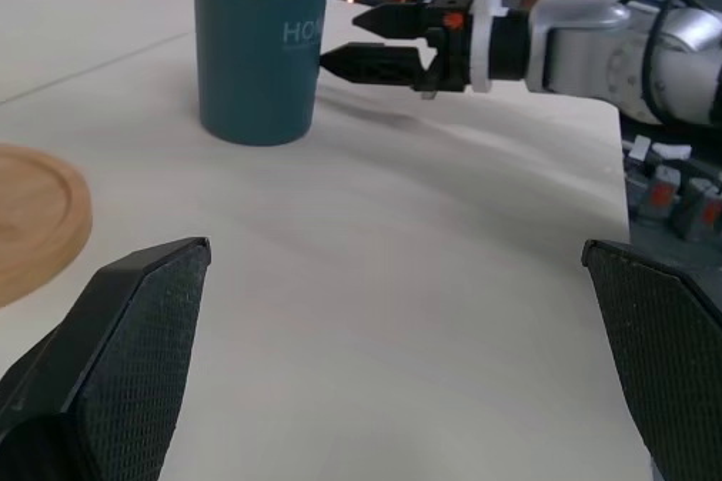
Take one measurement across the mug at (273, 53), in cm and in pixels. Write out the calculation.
Real span: about 7.3 cm
Opposite edges: (197, 53), (320, 53)
Span in pixels = 320 - 197 = 123 px
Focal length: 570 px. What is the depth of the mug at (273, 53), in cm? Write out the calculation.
Distance from the camera = focal length * real span / span in pixels = 570 * 7.3 / 123 = 33.8 cm
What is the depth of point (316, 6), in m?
0.320
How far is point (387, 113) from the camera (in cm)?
43.5
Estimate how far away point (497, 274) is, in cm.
29.0
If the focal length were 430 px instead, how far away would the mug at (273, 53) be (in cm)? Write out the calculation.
Distance from the camera = focal length * real span / span in pixels = 430 * 7.3 / 123 = 25.5 cm
